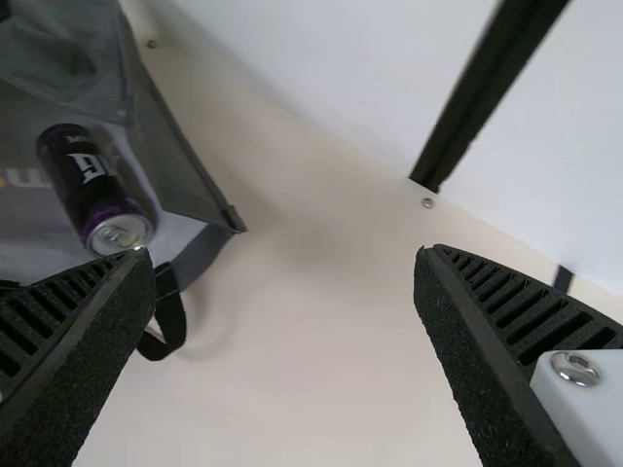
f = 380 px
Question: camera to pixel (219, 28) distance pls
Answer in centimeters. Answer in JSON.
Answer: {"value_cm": 46.6}

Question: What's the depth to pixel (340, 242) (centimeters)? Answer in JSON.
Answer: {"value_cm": 41.5}

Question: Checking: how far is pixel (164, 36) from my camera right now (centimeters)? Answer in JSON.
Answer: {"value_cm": 53.1}

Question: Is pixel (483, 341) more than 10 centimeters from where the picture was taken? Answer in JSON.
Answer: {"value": false}

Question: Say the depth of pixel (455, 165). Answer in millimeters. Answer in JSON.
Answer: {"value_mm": 412}

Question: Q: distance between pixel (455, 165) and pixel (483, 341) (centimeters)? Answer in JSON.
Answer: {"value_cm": 37.0}

